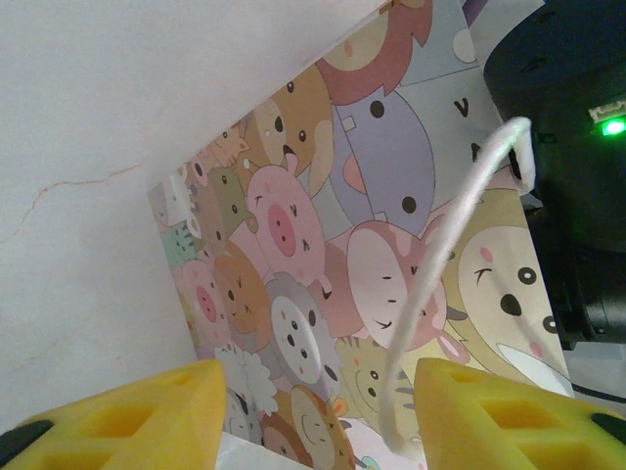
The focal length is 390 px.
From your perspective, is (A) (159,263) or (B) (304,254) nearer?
(B) (304,254)

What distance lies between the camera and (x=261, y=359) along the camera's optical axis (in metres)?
0.25

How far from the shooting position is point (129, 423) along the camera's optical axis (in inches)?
2.84

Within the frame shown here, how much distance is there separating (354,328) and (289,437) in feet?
0.40

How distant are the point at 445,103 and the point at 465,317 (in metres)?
0.07

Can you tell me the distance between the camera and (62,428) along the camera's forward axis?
0.201 feet

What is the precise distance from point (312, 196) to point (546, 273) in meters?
0.10

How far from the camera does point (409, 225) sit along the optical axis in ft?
0.47

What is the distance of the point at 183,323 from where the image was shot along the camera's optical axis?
0.31 m

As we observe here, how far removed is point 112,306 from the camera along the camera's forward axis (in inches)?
11.08

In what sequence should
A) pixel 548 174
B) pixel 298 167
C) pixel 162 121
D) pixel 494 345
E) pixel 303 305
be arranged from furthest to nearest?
pixel 162 121
pixel 303 305
pixel 298 167
pixel 494 345
pixel 548 174

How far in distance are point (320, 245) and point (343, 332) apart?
0.142ft

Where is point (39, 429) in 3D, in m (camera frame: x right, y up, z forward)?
(-0.044, -0.031, 0.061)

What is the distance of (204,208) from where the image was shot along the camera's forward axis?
0.811ft

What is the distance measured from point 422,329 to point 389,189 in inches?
2.24

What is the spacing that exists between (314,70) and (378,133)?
0.136ft

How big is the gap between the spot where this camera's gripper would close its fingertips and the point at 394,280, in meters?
0.07

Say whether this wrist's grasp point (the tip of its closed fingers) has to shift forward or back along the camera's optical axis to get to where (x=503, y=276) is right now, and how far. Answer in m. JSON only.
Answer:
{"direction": "forward", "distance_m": 0.033}

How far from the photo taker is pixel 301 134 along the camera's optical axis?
0.565 feet

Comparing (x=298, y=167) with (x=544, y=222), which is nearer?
(x=544, y=222)

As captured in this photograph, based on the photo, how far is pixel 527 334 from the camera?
4.93 inches

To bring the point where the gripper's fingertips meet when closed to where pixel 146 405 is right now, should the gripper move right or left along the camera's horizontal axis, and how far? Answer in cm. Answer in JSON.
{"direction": "left", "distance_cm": 3.2}

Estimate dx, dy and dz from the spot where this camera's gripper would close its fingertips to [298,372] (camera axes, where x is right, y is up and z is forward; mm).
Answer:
(-10, -44, 127)

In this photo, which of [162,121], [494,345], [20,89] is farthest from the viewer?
[162,121]

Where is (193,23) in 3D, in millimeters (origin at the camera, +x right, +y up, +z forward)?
(-114, 200, 361)

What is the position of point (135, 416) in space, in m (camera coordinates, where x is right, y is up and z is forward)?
(-0.033, -0.034, 0.072)

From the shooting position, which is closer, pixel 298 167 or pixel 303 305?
pixel 298 167
